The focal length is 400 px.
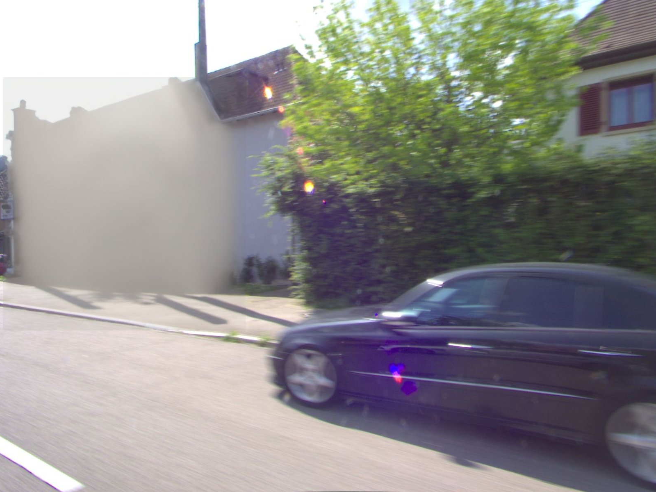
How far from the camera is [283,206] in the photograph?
11057 mm

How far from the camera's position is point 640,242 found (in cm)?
703

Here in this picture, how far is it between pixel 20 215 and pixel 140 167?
21.0 m

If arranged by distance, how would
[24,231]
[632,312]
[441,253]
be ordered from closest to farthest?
[632,312], [441,253], [24,231]

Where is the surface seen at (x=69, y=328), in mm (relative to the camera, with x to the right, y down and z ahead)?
(-5461, 1678, 8778)

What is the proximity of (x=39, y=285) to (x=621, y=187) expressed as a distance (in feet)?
72.9

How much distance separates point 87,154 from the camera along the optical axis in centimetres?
2352

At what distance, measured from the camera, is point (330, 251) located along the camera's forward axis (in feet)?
35.4

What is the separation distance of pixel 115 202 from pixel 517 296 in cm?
2410

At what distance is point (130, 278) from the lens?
17.0 meters

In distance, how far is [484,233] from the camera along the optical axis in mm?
8727

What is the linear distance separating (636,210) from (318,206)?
23.6ft

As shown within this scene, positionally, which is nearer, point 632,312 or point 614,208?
point 632,312

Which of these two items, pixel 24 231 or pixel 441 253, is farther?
pixel 24 231

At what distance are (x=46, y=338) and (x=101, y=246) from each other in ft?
59.0

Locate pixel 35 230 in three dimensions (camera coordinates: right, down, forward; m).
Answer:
(-20.99, -1.08, 29.99)

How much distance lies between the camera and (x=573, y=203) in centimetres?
784

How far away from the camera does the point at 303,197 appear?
11341mm

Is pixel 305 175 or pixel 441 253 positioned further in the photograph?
pixel 305 175

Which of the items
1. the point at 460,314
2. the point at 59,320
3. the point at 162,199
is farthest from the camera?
the point at 162,199

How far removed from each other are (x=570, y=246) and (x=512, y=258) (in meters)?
1.08

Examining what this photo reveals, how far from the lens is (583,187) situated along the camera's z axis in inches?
302

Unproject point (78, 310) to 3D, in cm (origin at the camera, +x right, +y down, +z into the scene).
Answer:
(-656, 164, 1090)
